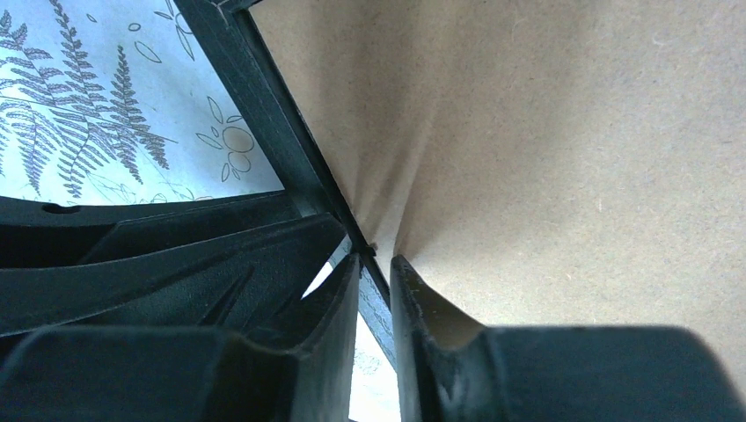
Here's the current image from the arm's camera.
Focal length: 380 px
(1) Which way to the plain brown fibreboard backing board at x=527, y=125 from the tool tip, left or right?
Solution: Right.
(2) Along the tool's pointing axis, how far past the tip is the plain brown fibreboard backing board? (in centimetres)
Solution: 0.8 centimeters.
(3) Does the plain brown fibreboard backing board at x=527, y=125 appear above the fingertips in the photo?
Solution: Yes.
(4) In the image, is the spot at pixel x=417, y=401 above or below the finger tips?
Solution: Below.
